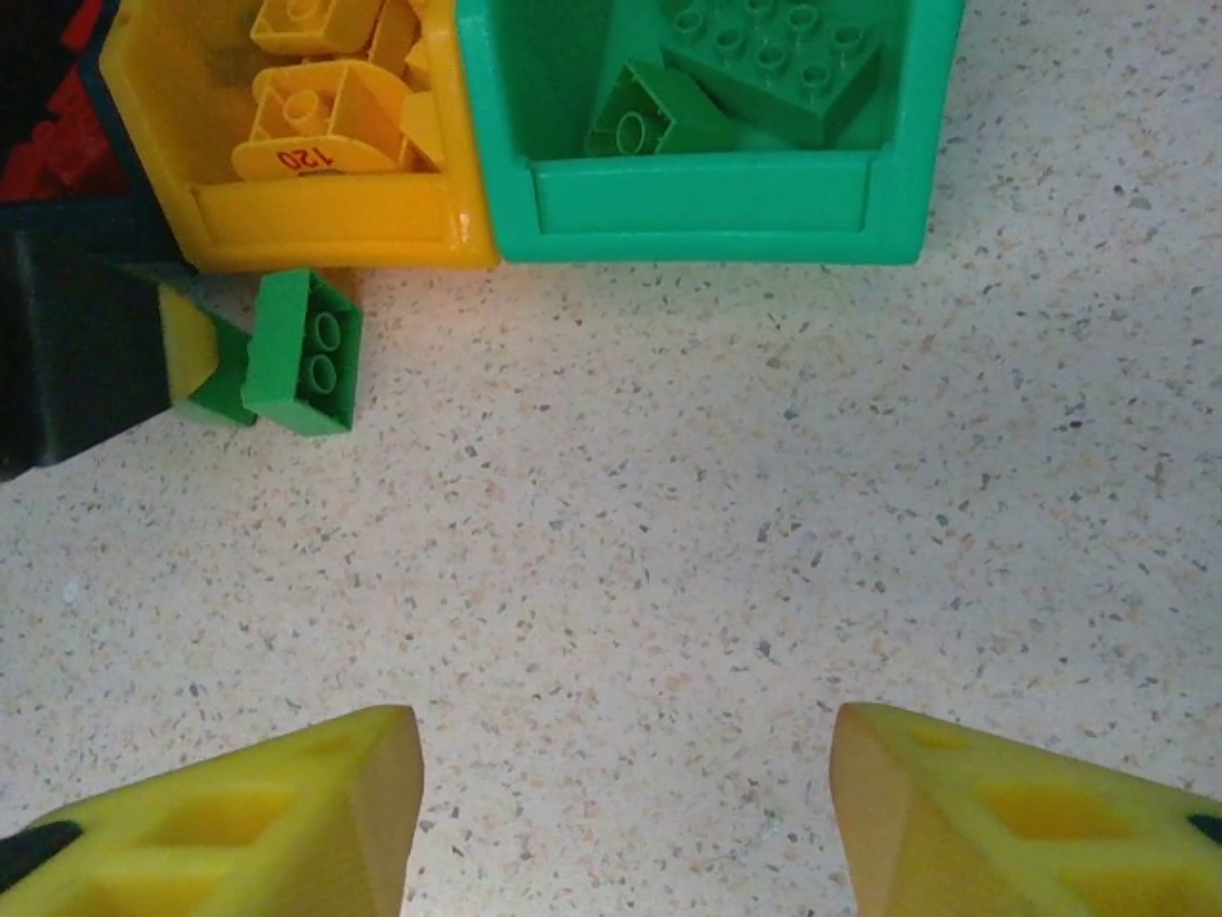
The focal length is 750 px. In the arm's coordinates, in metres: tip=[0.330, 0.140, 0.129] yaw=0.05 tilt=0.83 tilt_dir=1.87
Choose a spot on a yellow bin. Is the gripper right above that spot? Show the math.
Yellow bin: pixel (184, 62)
Where the gripper would land: (738, 735)
Error right in the image ≈ -0.161 m
Error up in the image ≈ 0.208 m
Image right, in the arm's axes = (cos(yaw), sin(yaw)) = (cos(0.05), sin(0.05)) = (0.999, 0.050)
Image up, in the arm's axes = (-sin(yaw), cos(yaw)) = (-0.050, 0.999)
Move = error right × image right + error up × image up = -0.161 × (0.999, 0.050) + 0.208 × (-0.050, 0.999) = (-0.171, 0.200) m
Goal = tip + move = (0.330, 0.140) + (-0.171, 0.200) = (0.159, 0.340) m
Length of the move = √((-0.171)² + 0.200²) = 0.263 m
Lined up (within 0.02 m)? 0.263 ≥ 0.02, so no
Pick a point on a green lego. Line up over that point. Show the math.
Green lego: pixel (308, 325)
Where the gripper would land: (738, 735)
Error right in the image ≈ -0.131 m
Error up in the image ≈ 0.128 m
Image right, in the arm's axes = (cos(yaw), sin(yaw)) = (cos(0.05), sin(0.05)) = (0.999, 0.050)
Image up, in the arm's axes = (-sin(yaw), cos(yaw)) = (-0.050, 0.999)
Move = error right × image right + error up × image up = -0.131 × (0.999, 0.050) + 0.128 × (-0.050, 0.999) = (-0.137, 0.121) m
Goal = tip + move = (0.330, 0.140) + (-0.137, 0.121) = (0.193, 0.261) m
Length of the move = √((-0.137)² + 0.121²) = 0.183 m
Lined up already (within 0.02 m)? 0.183 ≥ 0.02, so no
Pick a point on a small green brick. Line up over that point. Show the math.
Small green brick: pixel (795, 71)
Where the gripper would land: (738, 735)
Error right in the image ≈ 0.033 m
Error up in the image ≈ 0.193 m
Image right, in the arm's axes = (cos(yaw), sin(yaw)) = (cos(0.05), sin(0.05)) = (0.999, 0.050)
Image up, in the arm's axes = (-sin(yaw), cos(yaw)) = (-0.050, 0.999)
Move = error right × image right + error up × image up = 0.033 × (0.999, 0.050) + 0.193 × (-0.050, 0.999) = (0.023, 0.194) m
Goal = tip + move = (0.330, 0.140) + (0.023, 0.194) = (0.353, 0.334) m
Length of the move = √(0.023² + 0.194²) = 0.195 m
Lined up already (within 0.02 m)? 0.195 ≥ 0.02, so no
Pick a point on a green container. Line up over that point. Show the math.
Green container: pixel (846, 201)
Where the gripper would land: (738, 735)
Error right in the image ≈ 0.041 m
Error up in the image ≈ 0.130 m
Image right, in the arm's axes = (cos(yaw), sin(yaw)) = (cos(0.05), sin(0.05)) = (0.999, 0.050)
Image up, in the arm's axes = (-sin(yaw), cos(yaw)) = (-0.050, 0.999)
Move = error right × image right + error up × image up = 0.041 × (0.999, 0.050) + 0.130 × (-0.050, 0.999) = (0.034, 0.132) m
Goal = tip + move = (0.330, 0.140) + (0.034, 0.132) = (0.364, 0.272) m
Length of the move = √(0.034² + 0.132²) = 0.136 m
Lined up already (within 0.02 m)? 0.136 ≥ 0.02, so no
